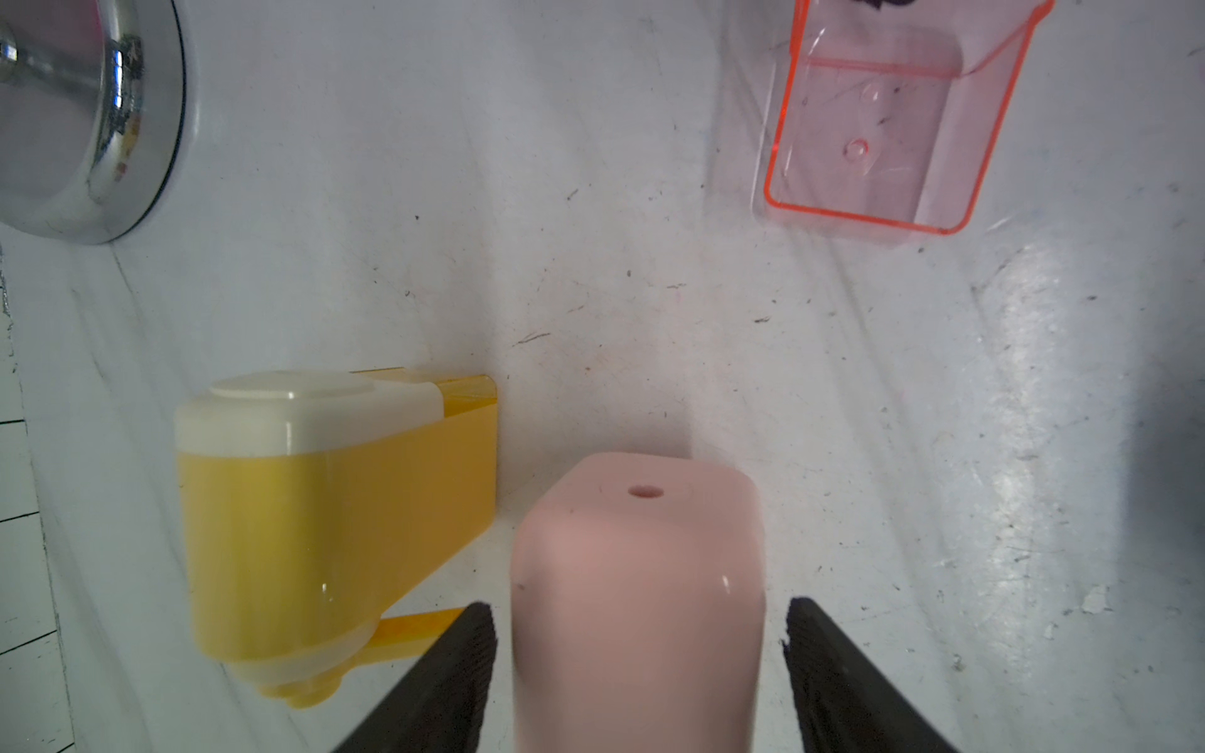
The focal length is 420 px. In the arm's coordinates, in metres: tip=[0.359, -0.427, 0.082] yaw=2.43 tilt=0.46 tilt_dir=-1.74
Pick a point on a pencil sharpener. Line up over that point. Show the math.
Pencil sharpener: pixel (636, 541)
Spot straight below the gripper: (615, 615)
Offset right in the image ≈ 0.008 m
Offset up in the image ≈ 0.024 m
Image right, in the arm's axes = (cos(yaw), sin(yaw)) = (cos(2.43), sin(2.43)) = (-0.757, 0.653)
Image up, in the arm's axes = (-sin(yaw), cos(yaw)) = (-0.653, -0.757)
Move = offset right × image right + offset up × image up = 0.008 × (-0.757, 0.653) + 0.024 × (-0.653, -0.757) = (-0.022, -0.013) m
Target = tip + move = (0.359, -0.427) + (-0.022, -0.013) = (0.337, -0.440) m
Length of the move = √((-0.022)² + (-0.013)²) = 0.026 m
Lined up already (within 0.02 m)? 0.026 ≥ 0.02, so no
